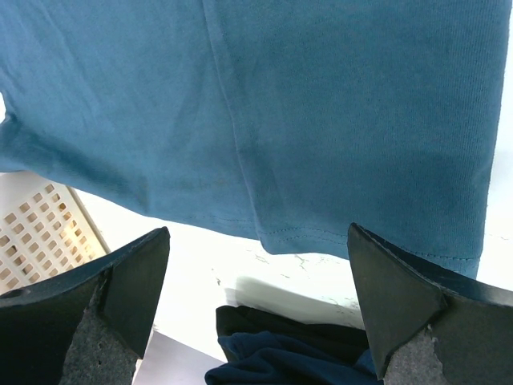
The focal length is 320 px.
From the gripper's fingertips, is the blue fabric @ (278, 123) farther than 3.6 inches away in a straight line? Answer yes or no. -> No
Ignoring horizontal offset, is the blue fabric @ (278, 123) down or up from the blue cloth @ (271, 358) in the frame? -> Up
